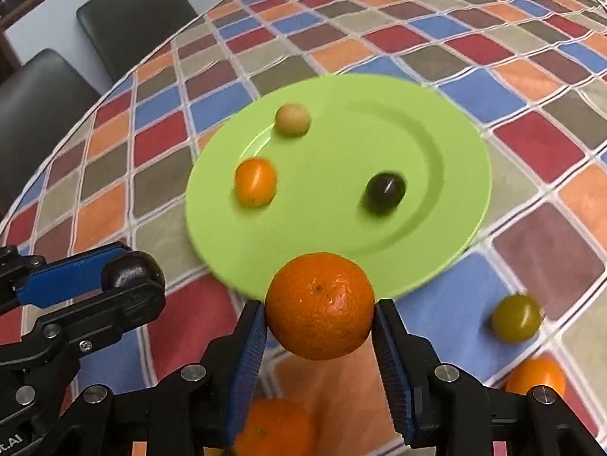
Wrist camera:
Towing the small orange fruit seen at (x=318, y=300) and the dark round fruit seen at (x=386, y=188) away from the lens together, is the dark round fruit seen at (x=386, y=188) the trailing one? no
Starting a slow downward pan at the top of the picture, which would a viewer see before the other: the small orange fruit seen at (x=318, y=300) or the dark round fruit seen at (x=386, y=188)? the dark round fruit
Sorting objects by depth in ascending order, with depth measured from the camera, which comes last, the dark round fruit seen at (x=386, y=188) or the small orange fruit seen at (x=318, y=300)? the dark round fruit
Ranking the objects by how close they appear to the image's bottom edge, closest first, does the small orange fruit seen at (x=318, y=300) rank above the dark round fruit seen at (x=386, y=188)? yes
